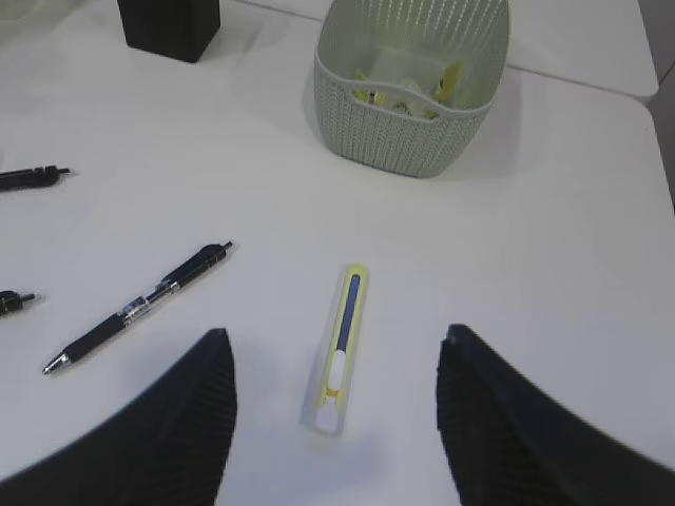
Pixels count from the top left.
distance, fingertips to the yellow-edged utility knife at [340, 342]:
9.5 inches
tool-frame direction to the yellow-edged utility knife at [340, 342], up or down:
down
